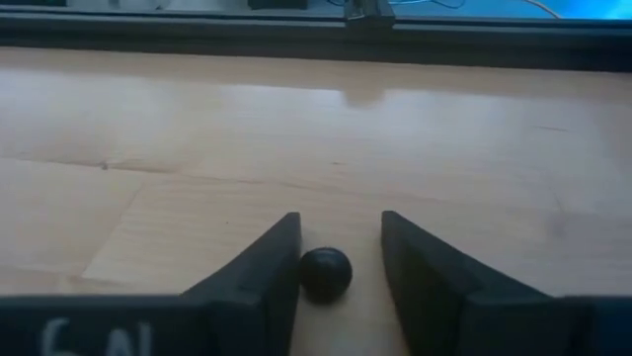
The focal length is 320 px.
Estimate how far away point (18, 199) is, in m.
0.110
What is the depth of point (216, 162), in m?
0.121
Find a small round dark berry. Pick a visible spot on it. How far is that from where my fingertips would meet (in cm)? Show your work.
Where the fingertips would meet: at (346, 231), depth: about 10.9 cm
Small round dark berry: at (324, 274), depth: about 8.3 cm
Ahead = object depth - fingertip depth = 8.3 - 10.9 = -2.6 cm
Right of the fingertips: about -0.8 cm
Down from the fingertips: about 0.7 cm
Distance = sqrt(ahead^2 + right^2 + down^2) = sqrt((-2.6)^2 + (-0.8)^2 + 0.7^2) = 2.8 cm
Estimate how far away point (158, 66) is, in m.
0.176
